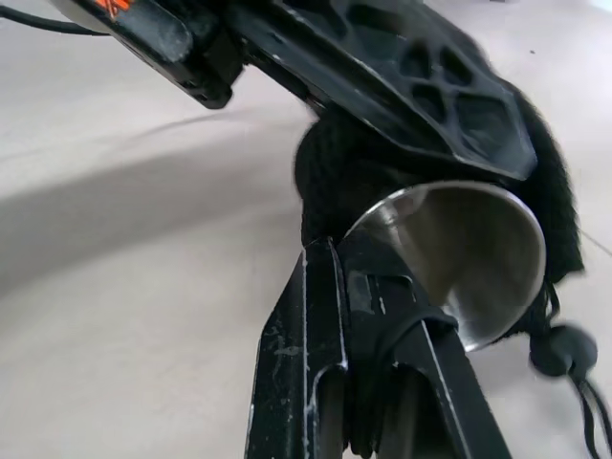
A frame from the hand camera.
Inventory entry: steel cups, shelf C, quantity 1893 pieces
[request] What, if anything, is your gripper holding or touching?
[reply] My gripper's black jaws are at a shiny metal cup, with dark fabric around it.
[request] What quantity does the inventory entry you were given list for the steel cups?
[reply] 1893 pieces
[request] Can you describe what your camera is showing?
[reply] Black gripper jaws reach toward a shiny metal cup surrounded by dark fabric with a cord, above a pale surface.
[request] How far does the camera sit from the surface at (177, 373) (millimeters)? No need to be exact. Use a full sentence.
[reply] The camera depth at the surface at (177, 373) is 128 millimeters.
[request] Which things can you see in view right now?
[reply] I can see black gripper jaws, a metal cup, dark fabric, a cord with a dark toggle-like piece, and a pale surface.
